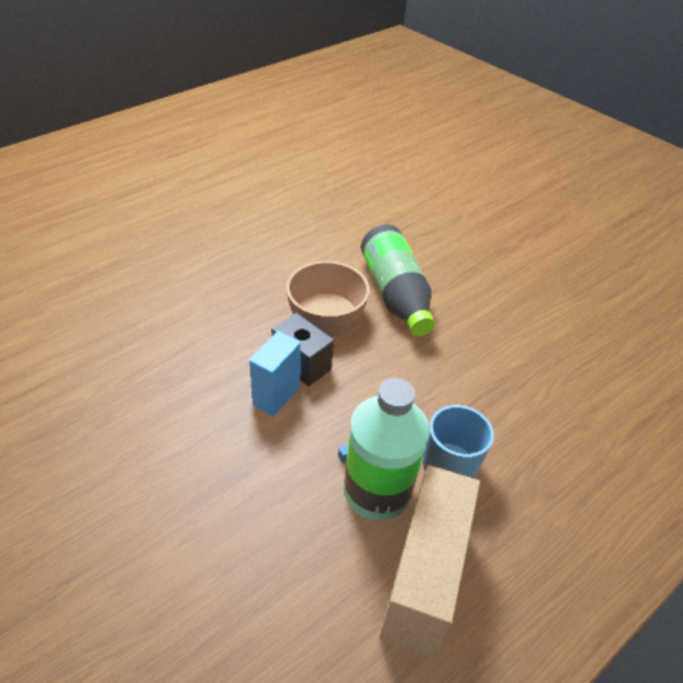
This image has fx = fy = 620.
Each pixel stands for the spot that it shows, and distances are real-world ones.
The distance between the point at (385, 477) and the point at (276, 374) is 6.5 inches.
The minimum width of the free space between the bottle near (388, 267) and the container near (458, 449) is 5.7 inches.
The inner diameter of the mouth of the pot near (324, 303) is 3.8 inches.
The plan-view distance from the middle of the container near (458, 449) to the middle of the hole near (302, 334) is 8.2 inches.
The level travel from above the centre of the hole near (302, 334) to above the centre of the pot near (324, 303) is 3.6 inches.
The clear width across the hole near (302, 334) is 0.8 inches.
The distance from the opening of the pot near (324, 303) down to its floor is 1.7 inches.
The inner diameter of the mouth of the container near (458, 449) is 2.2 inches.
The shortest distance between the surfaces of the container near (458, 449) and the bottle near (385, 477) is 0.7 inches.
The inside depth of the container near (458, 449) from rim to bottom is 2.4 inches.
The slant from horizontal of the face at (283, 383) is 90°.
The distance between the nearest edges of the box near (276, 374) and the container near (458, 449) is 6.2 inches.
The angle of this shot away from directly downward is 44°.
